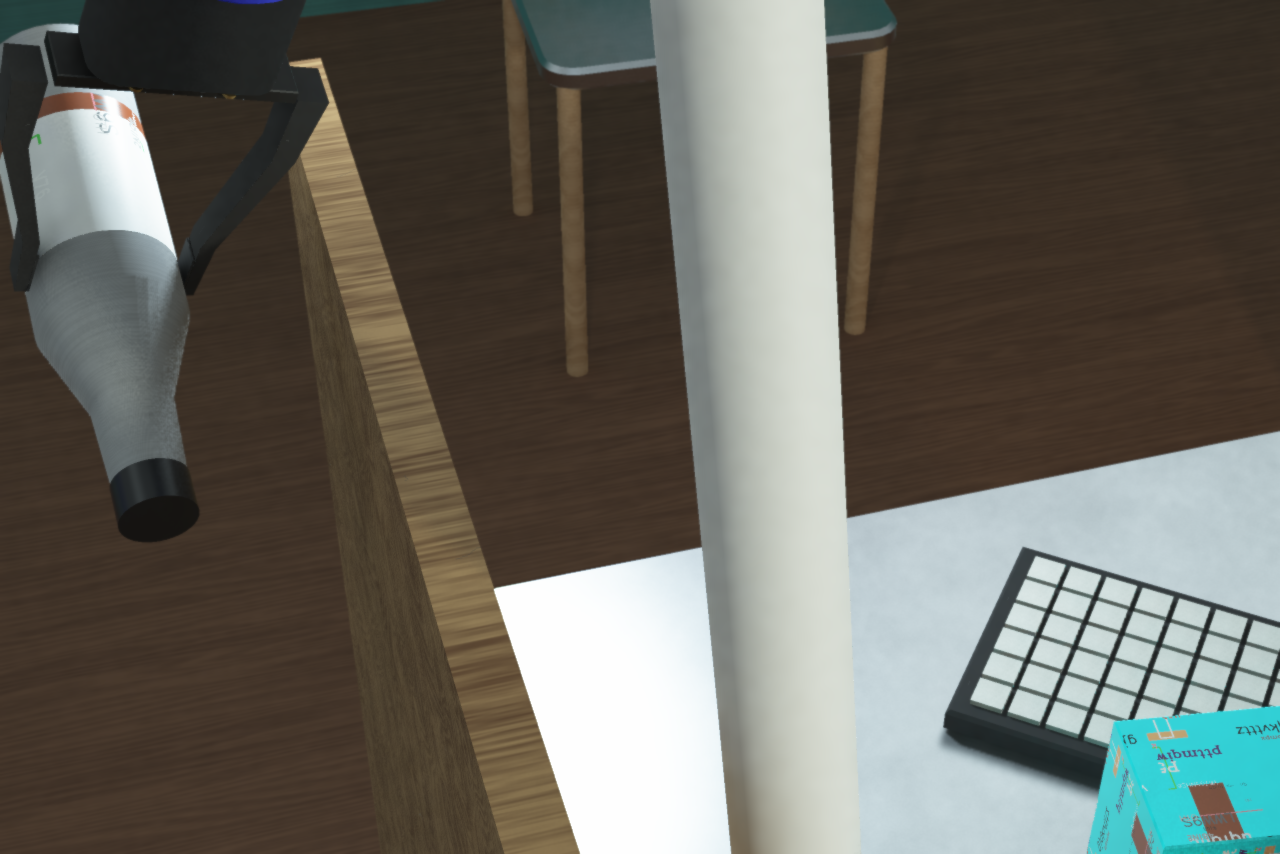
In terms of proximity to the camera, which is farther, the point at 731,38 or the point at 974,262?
the point at 974,262

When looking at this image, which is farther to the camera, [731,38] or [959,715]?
[959,715]

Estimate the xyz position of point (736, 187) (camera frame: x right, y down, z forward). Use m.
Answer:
(0.022, -0.055, 0.483)

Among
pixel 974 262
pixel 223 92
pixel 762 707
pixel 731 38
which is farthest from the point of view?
pixel 974 262

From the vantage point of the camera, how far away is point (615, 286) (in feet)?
9.474

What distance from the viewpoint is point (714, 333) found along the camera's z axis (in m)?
0.510

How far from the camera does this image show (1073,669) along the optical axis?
103.8 cm

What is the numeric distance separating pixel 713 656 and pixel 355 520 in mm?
361

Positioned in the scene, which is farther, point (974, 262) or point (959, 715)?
point (974, 262)

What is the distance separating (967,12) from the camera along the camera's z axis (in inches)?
136.39

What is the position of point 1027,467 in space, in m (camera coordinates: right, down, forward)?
(0.480, 0.050, 2.594)

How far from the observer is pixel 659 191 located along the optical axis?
3.066 metres

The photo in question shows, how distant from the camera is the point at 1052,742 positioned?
100.5 centimetres

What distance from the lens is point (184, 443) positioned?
263.9 centimetres

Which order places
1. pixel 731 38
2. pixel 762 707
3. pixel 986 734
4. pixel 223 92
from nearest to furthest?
1. pixel 731 38
2. pixel 762 707
3. pixel 223 92
4. pixel 986 734

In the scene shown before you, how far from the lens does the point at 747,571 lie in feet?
1.807

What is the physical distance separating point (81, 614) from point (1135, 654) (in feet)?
5.352

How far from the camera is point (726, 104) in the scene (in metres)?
0.472

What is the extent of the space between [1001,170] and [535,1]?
86.7 centimetres

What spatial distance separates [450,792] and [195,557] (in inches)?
72.41

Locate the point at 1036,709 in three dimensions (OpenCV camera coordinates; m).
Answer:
(0.193, 0.137, 1.018)

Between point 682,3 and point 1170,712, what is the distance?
2.131ft

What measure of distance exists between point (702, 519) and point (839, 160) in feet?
8.593
